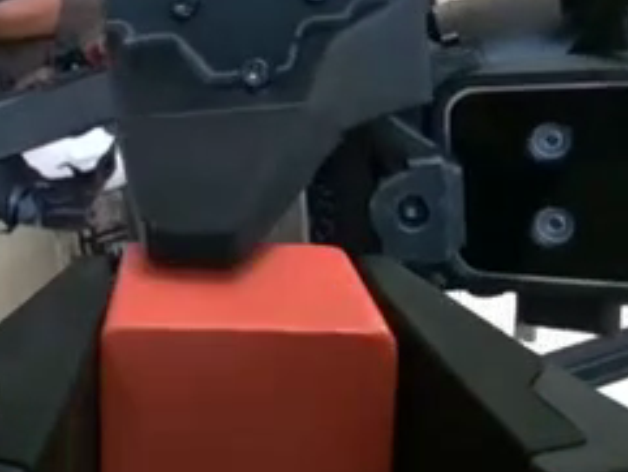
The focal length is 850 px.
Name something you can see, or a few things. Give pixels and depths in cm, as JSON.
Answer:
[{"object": "red block", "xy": [246, 418], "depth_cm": 8.6}]

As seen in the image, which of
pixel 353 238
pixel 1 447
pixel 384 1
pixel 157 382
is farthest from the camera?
pixel 353 238

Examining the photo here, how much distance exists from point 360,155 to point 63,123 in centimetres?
42.2

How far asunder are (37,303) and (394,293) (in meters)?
0.039

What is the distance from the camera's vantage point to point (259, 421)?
0.282ft

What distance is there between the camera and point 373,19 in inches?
6.00

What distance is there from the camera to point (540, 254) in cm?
21.2

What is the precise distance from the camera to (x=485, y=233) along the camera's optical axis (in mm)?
213

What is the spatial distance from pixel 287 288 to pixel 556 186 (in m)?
0.128

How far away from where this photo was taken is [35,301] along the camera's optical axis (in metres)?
0.088

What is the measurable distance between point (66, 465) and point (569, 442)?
0.040m

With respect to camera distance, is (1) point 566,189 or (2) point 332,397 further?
(1) point 566,189

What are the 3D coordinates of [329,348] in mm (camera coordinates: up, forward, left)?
(-11, 86, -1)

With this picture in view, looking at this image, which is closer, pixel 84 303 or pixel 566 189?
pixel 84 303

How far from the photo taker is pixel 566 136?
0.679 feet

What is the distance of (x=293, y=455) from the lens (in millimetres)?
87

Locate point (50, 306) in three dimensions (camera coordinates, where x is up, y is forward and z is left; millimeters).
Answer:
(-8, 87, 28)

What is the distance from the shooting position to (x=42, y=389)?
0.227ft
